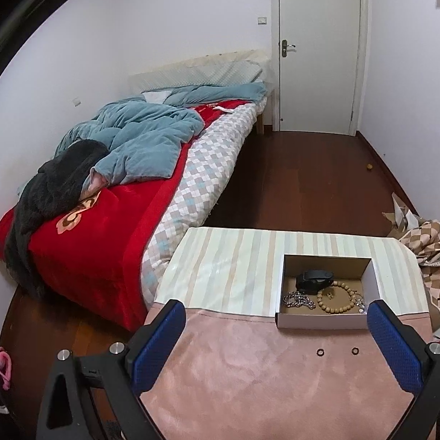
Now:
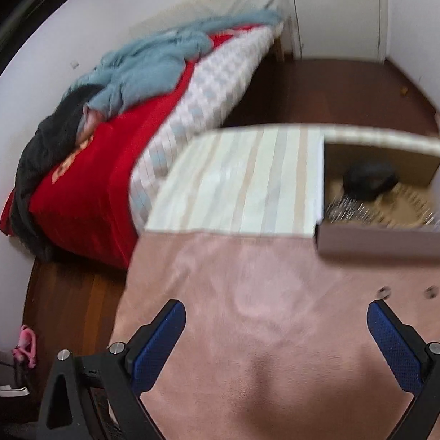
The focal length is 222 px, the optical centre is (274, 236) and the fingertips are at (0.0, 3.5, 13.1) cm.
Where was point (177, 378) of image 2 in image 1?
[185, 405]
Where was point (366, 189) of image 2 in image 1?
[312, 285]
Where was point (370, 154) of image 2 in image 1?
[316, 261]
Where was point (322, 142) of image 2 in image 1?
[283, 252]
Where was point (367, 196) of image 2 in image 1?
[313, 290]
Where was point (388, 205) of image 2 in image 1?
[328, 295]
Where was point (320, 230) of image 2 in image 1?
[278, 316]
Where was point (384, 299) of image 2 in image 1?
[321, 356]
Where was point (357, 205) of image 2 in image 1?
[305, 296]
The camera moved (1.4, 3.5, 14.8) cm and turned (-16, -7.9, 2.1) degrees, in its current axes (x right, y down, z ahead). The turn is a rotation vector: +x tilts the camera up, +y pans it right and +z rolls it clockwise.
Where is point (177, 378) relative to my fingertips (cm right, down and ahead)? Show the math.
Same point in image 1: (185, 405)
Lens distortion: too large to triangulate
Depth ≈ 19.4 cm
Right of the camera ≈ -10.9 cm
Down from the camera ≈ 15.9 cm
From the fingertips = (right, down, depth) − fingertips = (-10.9, 15.9, 19.4) − (0.0, 3.5, 13.1) = (-10.9, 12.4, 6.3) cm
Between the fingers? no
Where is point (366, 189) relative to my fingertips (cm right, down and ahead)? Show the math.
Same point in image 1: (312, 285)
Lens distortion: too large to triangulate
Depth ≈ 24.7 cm
Right of the camera ≈ 11.1 cm
Down from the camera ≈ -5.7 cm
From the fingertips = (right, down, depth) − fingertips = (11.1, -5.7, 24.7) − (0.0, 3.5, 13.1) = (11.1, -9.2, 11.6) cm
Between the fingers? no
